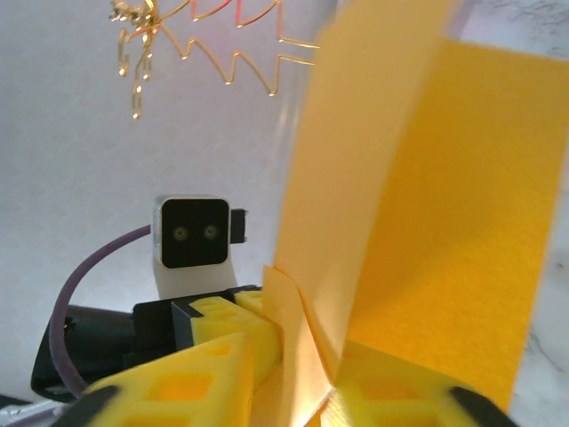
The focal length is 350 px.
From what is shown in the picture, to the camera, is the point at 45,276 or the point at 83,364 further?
the point at 45,276

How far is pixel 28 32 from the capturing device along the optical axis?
56.9 centimetres

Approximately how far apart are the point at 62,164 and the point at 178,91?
0.242 m

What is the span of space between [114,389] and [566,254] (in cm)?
24.4

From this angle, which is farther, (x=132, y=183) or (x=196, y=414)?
(x=132, y=183)

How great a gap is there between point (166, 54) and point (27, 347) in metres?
0.603

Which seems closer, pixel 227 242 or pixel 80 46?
pixel 227 242

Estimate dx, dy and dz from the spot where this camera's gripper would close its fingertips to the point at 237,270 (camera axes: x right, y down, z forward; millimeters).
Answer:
(-98, 78, 641)

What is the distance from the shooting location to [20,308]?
0.636 metres

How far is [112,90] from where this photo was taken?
61.5cm

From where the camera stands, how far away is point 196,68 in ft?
2.115

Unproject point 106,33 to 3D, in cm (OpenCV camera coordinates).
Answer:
(-30.7, -31.5, 59.7)

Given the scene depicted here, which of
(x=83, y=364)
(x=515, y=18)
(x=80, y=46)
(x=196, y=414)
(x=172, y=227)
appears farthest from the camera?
(x=80, y=46)

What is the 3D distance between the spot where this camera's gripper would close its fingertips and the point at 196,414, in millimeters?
41

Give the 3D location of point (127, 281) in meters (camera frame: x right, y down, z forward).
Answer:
(-0.302, 0.125, 0.671)

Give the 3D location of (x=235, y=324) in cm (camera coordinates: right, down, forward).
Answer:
(-1.9, 4.2, 13.7)

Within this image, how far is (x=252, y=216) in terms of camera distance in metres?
0.721

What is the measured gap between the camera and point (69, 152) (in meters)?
0.614

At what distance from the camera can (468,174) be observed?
10.1 centimetres

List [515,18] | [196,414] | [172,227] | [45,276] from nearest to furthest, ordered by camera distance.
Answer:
[196,414]
[172,227]
[515,18]
[45,276]

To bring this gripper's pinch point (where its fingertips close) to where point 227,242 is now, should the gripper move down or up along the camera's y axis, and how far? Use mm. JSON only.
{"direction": "up", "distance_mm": 20}

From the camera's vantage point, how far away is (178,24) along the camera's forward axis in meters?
0.625

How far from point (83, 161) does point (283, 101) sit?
387 mm

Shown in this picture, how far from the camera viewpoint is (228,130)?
678 millimetres

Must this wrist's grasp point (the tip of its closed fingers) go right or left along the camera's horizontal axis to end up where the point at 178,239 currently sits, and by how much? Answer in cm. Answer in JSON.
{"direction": "left", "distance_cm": 6.2}

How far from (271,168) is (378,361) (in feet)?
2.141

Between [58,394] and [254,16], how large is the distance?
0.657 m
